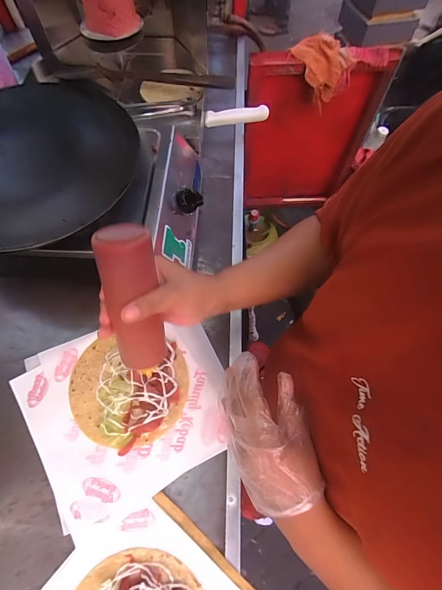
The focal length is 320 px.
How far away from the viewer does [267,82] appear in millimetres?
974

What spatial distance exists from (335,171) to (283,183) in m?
0.230

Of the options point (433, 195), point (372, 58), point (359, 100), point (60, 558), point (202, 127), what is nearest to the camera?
point (433, 195)

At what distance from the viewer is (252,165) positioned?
131.7cm

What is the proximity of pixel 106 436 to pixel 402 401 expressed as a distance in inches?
15.31

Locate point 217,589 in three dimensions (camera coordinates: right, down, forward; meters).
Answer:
(-0.004, 0.357, 0.384)

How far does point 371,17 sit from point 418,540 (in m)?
1.291

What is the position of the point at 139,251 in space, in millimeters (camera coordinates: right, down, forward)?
(-81, -43, 313)

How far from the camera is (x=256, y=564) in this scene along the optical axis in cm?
125.8

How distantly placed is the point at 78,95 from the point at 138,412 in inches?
20.27

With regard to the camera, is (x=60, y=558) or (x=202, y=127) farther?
(x=202, y=127)

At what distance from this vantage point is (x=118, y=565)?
1.289 ft

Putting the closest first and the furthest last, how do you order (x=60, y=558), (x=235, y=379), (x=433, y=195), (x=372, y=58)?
1. (x=433, y=195)
2. (x=235, y=379)
3. (x=60, y=558)
4. (x=372, y=58)

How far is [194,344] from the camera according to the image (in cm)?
50.1

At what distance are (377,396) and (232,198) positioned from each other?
1.677 ft

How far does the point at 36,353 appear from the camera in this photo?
1.693 ft

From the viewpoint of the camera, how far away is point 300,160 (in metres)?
1.345

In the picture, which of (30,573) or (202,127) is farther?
(202,127)

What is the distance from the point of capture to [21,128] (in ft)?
1.636

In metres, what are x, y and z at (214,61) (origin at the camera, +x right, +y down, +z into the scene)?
(-0.019, -0.673, 0.914)

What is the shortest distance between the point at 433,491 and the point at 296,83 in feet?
3.766

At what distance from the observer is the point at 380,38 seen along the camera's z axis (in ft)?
3.334

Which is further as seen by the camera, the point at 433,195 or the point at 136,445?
the point at 136,445
